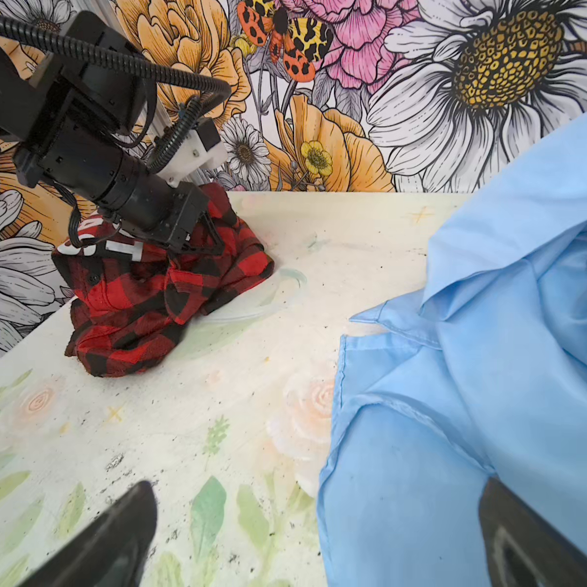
so is the light blue cloth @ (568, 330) left of the tool tip or what
No.
Depth to the light blue cloth, please. Measure in mm. No need to be exact.
192
